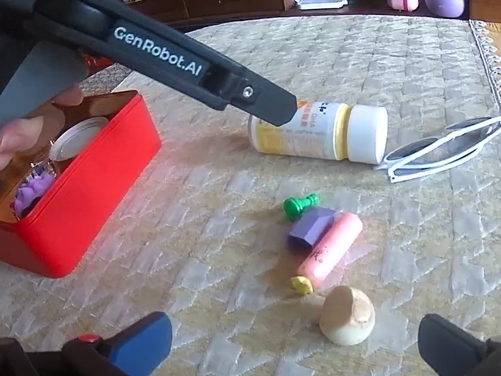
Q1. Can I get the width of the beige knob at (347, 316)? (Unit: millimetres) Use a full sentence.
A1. Width-wise, the beige knob at (347, 316) comes in at 29 mm.

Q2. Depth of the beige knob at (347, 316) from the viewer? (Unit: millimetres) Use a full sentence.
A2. Along the camera's viewing axis, the beige knob at (347, 316) is 187 mm out.

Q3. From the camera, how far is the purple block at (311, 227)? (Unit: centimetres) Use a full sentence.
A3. The distance between the lens and the purple block at (311, 227) is 24.2 cm.

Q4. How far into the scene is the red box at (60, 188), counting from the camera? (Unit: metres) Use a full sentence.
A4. The red box at (60, 188) lies at roughly 0.254 m from the camera.

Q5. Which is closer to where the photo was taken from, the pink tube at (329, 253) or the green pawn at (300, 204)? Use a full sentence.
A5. Measured from the camera, the closer of the pink tube at (329, 253) and the green pawn at (300, 204) is the pink tube.

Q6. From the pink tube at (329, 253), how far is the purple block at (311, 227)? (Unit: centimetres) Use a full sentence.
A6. The vector from the pink tube at (329, 253) to the purple block at (311, 227) has a length of 2.3 cm.

